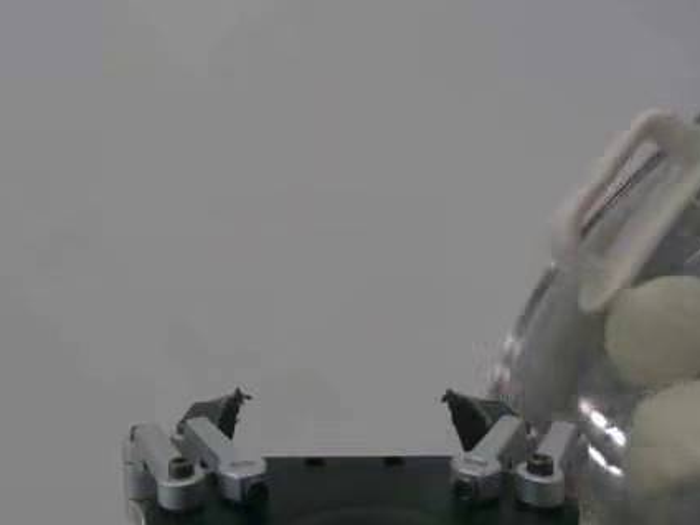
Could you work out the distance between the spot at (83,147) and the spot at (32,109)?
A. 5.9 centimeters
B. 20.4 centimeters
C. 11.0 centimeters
A. 5.9 centimeters
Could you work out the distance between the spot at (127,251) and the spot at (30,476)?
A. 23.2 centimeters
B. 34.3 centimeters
A. 23.2 centimeters
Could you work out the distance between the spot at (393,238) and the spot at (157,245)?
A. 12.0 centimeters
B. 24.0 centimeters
B. 24.0 centimeters
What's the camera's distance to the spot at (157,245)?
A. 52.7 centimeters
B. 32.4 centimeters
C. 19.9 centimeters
A. 52.7 centimeters
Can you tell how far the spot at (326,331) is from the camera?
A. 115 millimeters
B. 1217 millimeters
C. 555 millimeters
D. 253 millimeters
C. 555 millimeters
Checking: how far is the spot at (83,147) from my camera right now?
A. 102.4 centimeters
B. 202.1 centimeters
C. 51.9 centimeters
C. 51.9 centimeters
